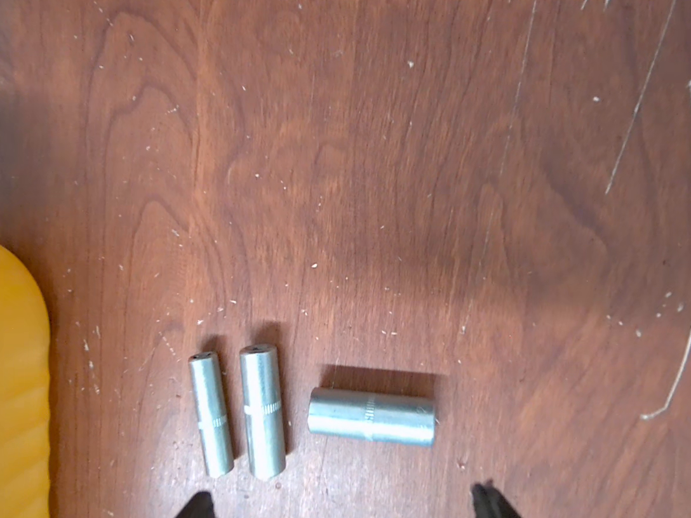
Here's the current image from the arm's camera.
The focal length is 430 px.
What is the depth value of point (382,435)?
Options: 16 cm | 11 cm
16 cm
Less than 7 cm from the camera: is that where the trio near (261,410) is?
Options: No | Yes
No
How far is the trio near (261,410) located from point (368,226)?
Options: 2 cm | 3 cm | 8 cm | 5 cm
8 cm
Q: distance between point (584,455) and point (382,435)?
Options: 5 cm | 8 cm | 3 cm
8 cm
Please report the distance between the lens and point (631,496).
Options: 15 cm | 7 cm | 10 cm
15 cm
